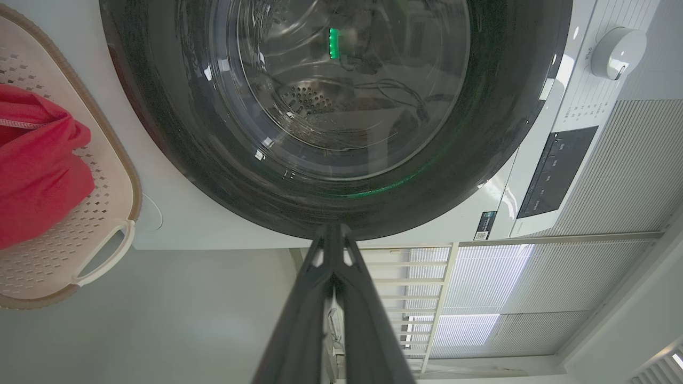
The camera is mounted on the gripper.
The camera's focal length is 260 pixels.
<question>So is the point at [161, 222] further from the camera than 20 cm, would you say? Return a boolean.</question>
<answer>true</answer>
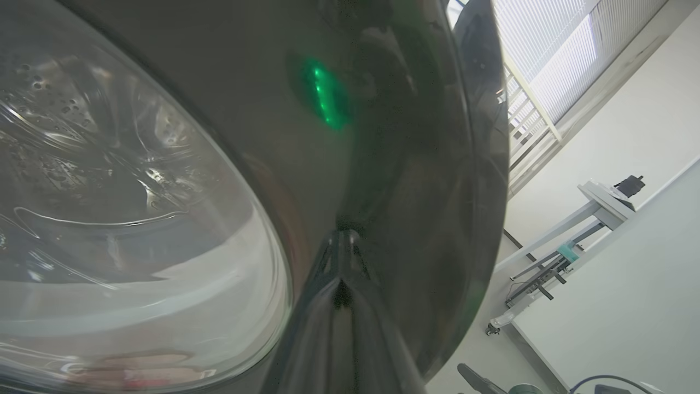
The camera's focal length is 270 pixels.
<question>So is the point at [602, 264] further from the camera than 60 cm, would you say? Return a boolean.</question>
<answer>true</answer>
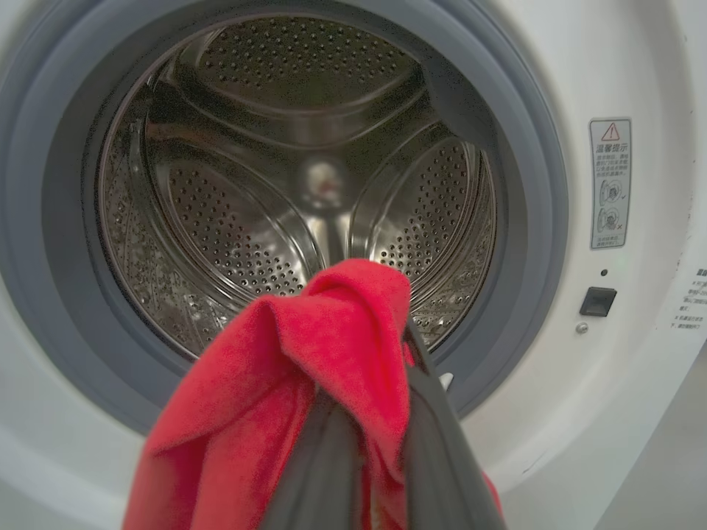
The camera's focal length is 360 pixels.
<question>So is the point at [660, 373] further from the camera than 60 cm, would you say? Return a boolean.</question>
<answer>false</answer>
